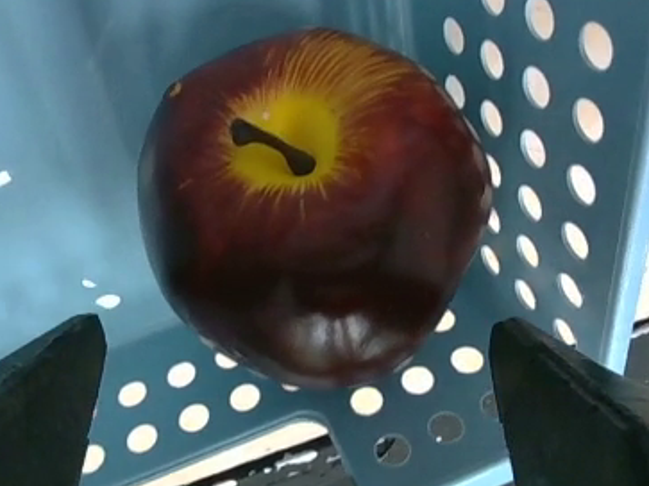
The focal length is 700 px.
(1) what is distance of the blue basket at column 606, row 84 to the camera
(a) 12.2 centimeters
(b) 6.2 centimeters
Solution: a
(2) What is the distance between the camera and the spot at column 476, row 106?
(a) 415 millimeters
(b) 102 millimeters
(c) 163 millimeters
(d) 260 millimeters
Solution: c
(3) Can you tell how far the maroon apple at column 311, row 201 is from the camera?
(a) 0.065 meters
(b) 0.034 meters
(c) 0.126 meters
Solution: c
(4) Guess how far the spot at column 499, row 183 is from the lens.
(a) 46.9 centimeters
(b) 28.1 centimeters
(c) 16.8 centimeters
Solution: c
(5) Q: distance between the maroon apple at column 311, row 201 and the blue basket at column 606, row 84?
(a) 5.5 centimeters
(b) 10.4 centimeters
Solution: a
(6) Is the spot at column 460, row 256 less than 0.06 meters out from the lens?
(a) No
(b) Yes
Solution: a
